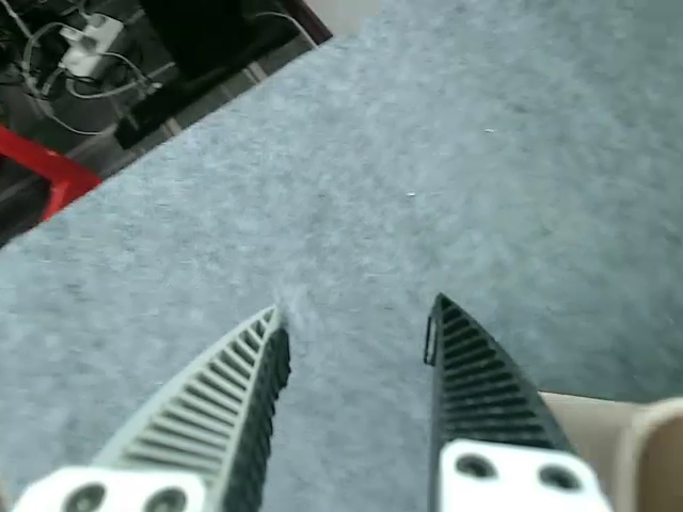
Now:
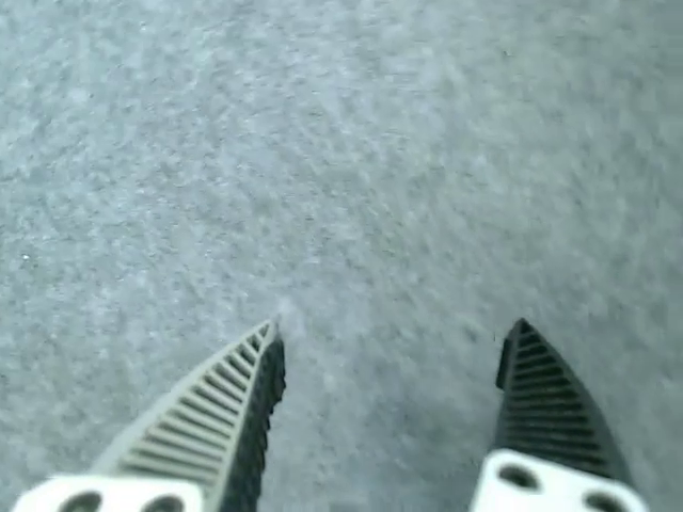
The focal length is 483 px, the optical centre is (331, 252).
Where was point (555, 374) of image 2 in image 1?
on the gripper
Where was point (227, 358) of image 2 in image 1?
on the gripper
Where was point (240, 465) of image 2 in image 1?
on the gripper
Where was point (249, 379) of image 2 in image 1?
on the gripper
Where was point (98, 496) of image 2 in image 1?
on the gripper
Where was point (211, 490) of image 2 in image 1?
on the gripper
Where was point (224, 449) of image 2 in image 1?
on the gripper
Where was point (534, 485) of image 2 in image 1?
on the gripper
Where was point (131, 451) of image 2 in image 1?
on the gripper
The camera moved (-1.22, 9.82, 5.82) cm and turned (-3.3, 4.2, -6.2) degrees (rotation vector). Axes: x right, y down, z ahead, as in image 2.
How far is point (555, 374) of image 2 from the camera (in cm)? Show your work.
In image 1: it moves with the camera, so can't triangulate
Depth ~ 10.0 cm
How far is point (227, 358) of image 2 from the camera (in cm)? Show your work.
In image 1: it moves with the camera, so can't triangulate
Depth ~ 10.8 cm
